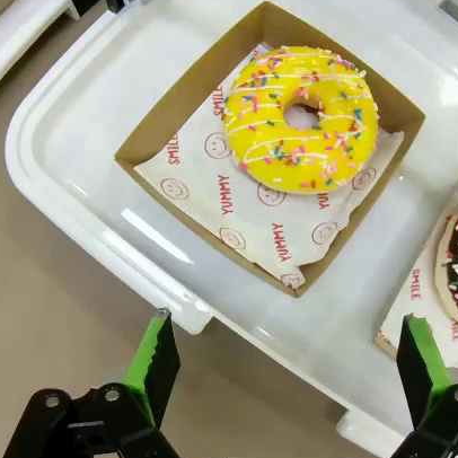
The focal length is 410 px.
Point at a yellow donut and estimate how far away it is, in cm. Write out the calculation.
Location: (291, 159)
Opposite edges: (225, 120), (377, 120)
Size in pixels = 377 - 225 = 152 px
Real size ≈ 8.9 cm
Distance = focal length · real size / size in pixels = 410 · 8.9 / 152 = 24.0 cm
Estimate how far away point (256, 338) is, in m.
0.232
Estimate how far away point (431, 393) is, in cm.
10.3
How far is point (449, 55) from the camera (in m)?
0.286
